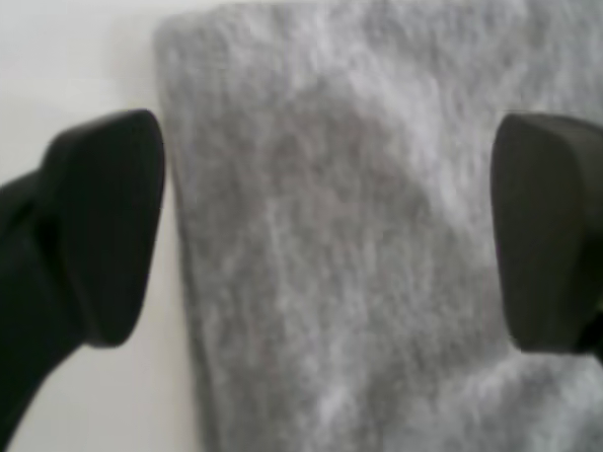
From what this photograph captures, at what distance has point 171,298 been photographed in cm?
13.3

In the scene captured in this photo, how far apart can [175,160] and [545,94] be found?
92 millimetres

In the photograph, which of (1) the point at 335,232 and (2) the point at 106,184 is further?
(1) the point at 335,232

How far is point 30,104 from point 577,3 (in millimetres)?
137

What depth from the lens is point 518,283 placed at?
87 millimetres

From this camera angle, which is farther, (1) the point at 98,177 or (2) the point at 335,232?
(2) the point at 335,232

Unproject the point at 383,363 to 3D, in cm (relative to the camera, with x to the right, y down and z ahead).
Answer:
(1.9, 3.2, 13.0)

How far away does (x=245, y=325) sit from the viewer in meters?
0.131

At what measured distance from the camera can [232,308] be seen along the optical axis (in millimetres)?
131

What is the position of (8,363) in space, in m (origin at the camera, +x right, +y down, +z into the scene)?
(-0.038, 0.018, 0.075)

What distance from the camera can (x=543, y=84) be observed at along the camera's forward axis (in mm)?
132

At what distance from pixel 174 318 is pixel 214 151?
0.040 m

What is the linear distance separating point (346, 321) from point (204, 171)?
4.9cm

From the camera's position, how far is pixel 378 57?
5.21 inches

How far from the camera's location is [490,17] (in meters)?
0.132

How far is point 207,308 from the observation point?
0.431ft

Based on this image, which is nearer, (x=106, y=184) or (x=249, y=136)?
(x=106, y=184)

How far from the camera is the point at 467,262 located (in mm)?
131

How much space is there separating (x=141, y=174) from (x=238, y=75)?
0.151 ft

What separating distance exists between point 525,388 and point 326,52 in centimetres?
9.3

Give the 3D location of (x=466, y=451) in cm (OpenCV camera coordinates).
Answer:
(3.9, 5.2, 12.9)
